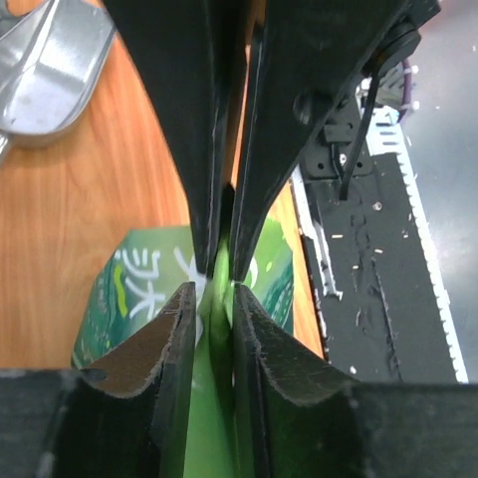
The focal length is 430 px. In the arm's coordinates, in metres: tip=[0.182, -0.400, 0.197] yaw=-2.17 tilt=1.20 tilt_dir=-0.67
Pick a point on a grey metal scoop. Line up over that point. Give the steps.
Grey metal scoop: at (34, 74)
Spot straight below the gripper: (166, 338)
Gap right in the image ≈ -0.115 m
Gap up in the image ≈ 0.196 m
Image right, in the arm's axes = (cos(yaw), sin(yaw)) = (cos(-2.17), sin(-2.17)) = (-0.564, -0.826)
Image up, in the arm's axes = (-sin(yaw), cos(yaw)) = (0.826, -0.564)
Move = gap right × image right + gap up × image up = -0.115 × (-0.564, -0.826) + 0.196 × (0.826, -0.564) = (0.227, -0.016) m
New position = tip + move = (0.182, -0.400) + (0.227, -0.016) = (0.409, -0.416) m
Length of the move = √(0.227² + (-0.016)²) = 0.228 m
Lined up before the move (within 0.02 m)? 0.228 ≥ 0.02, so no
